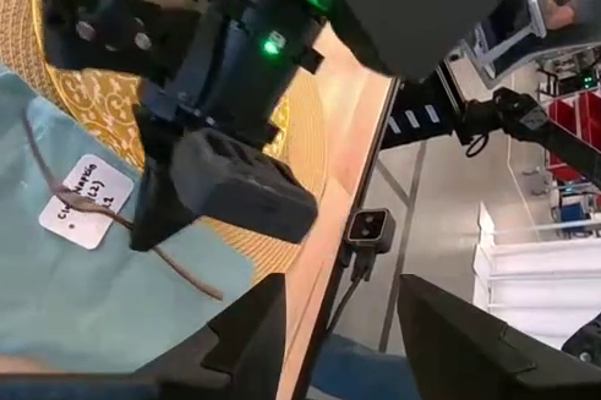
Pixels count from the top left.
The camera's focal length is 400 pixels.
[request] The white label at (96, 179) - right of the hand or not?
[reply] no
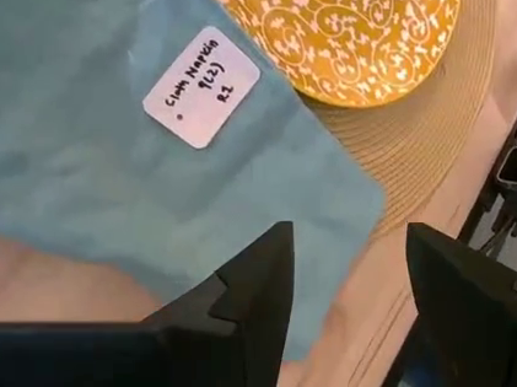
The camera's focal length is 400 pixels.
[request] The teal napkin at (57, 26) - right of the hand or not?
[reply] no
